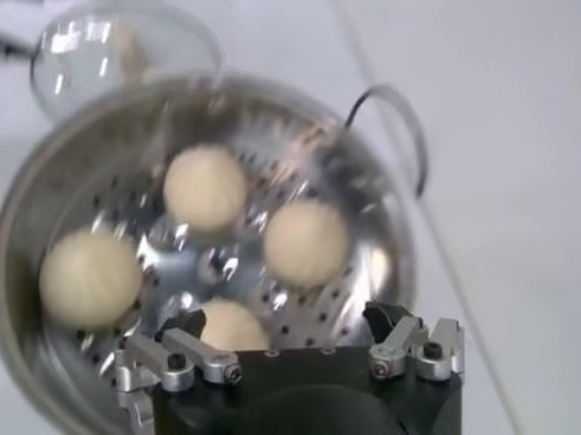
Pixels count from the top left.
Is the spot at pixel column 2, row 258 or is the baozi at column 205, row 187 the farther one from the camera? baozi at column 205, row 187
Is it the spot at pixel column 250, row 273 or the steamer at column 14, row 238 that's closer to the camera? steamer at column 14, row 238
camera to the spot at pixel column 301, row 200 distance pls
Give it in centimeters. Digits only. 37.7
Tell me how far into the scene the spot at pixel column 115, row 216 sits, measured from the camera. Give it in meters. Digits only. 0.340
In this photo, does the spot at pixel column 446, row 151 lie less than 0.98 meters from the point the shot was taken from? yep
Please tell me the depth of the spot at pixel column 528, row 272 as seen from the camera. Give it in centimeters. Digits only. 57.7
